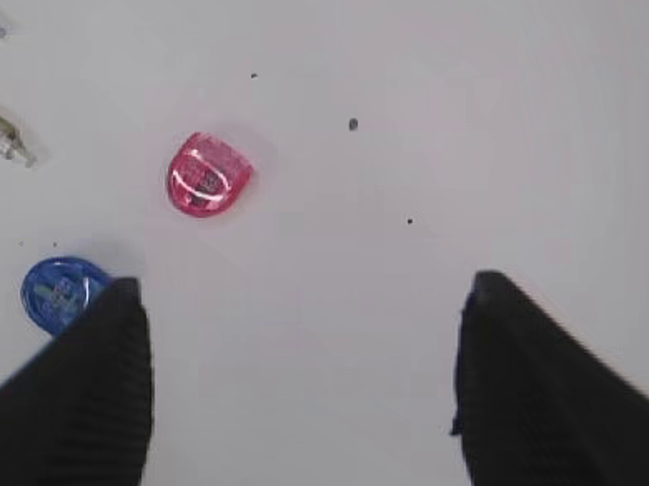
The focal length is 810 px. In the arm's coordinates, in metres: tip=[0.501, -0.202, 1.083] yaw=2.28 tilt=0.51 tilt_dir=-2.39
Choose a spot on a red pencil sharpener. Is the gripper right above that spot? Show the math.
Red pencil sharpener: pixel (210, 173)
Where the gripper would land: (302, 222)
Gap right in the image ≈ -0.046 m
Gap up in the image ≈ 0.025 m
Image right, in the arm's axes = (cos(yaw), sin(yaw)) = (cos(2.28), sin(2.28)) = (-0.651, 0.759)
Image up, in the arm's axes = (-sin(yaw), cos(yaw)) = (-0.759, -0.651)
Move = gap right × image right + gap up × image up = -0.046 × (-0.651, 0.759) + 0.025 × (-0.759, -0.651) = (0.011, -0.051) m
Goal = tip + move = (0.501, -0.202) + (0.011, -0.051) = (0.512, -0.253) m
Distance to move = √(0.011² + (-0.051)²) = 0.052 m
Lined up (within 0.02 m)? 0.052 ≥ 0.02, so no
